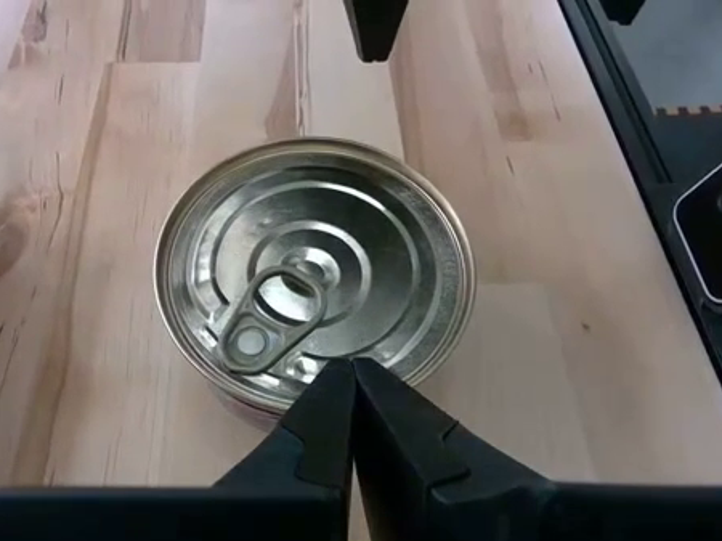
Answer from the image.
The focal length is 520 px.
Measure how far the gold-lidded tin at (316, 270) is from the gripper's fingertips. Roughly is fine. 0.04 m, roughly.
